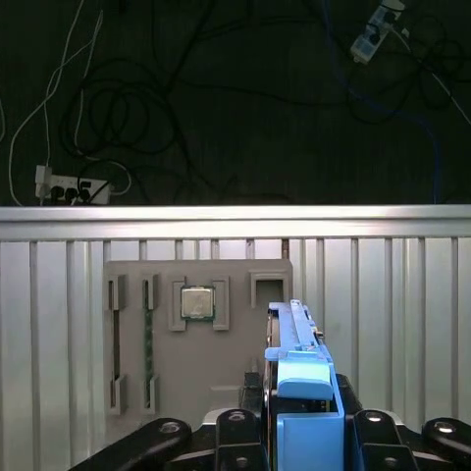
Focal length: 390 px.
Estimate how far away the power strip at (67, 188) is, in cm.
121.6
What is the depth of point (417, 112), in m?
1.282
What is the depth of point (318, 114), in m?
1.265
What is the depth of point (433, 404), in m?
0.455
